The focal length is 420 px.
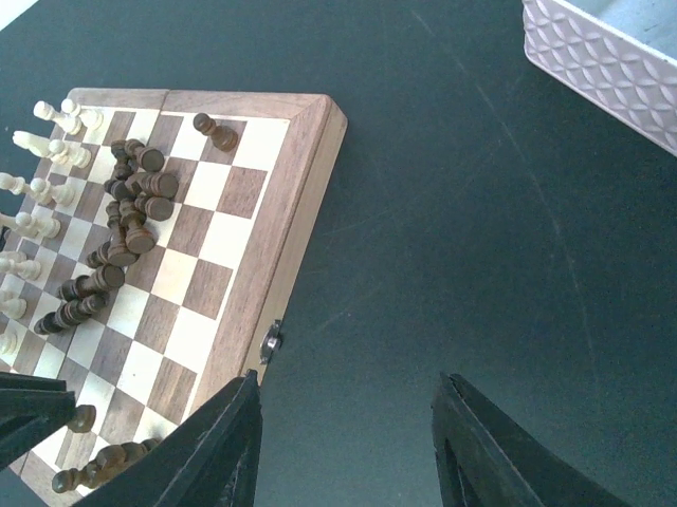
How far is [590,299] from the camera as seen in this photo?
177 millimetres

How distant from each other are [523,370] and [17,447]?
0.240 m

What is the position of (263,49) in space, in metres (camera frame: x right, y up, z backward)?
(-0.053, 0.154, -0.308)

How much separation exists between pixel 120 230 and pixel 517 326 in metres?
0.247

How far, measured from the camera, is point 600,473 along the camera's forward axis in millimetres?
161

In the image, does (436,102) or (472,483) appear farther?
(436,102)

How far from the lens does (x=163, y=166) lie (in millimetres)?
287

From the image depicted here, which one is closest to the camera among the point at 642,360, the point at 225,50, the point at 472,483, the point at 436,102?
the point at 472,483

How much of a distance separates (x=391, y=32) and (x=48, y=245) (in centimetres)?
30.6

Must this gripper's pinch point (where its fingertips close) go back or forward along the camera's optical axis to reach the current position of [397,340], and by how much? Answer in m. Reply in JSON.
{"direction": "forward", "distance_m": 0.115}

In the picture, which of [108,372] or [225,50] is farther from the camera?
[225,50]

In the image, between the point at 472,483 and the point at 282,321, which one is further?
the point at 282,321

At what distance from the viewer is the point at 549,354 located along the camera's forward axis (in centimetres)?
17.9

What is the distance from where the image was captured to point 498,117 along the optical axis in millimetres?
215

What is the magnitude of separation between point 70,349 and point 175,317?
0.320 feet

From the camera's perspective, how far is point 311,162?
9.22 inches

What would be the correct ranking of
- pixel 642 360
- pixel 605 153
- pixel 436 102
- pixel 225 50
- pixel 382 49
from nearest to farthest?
1. pixel 642 360
2. pixel 605 153
3. pixel 436 102
4. pixel 382 49
5. pixel 225 50

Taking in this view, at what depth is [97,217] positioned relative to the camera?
0.307 metres

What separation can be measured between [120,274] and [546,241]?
0.254 meters

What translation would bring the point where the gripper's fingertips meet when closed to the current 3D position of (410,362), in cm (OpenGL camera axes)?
(3.5, -2.0, -10.9)

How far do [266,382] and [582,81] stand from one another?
224 millimetres

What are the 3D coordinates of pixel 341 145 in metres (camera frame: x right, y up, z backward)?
(0.004, 0.067, -0.255)

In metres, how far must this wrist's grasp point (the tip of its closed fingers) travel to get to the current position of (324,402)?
0.132

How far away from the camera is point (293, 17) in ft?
0.994

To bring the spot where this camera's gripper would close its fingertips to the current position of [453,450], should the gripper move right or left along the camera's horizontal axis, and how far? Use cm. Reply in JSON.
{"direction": "right", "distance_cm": 2.1}

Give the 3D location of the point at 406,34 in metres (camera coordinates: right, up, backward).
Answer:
(0.045, 0.136, -0.254)

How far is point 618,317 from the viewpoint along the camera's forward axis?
0.171 meters
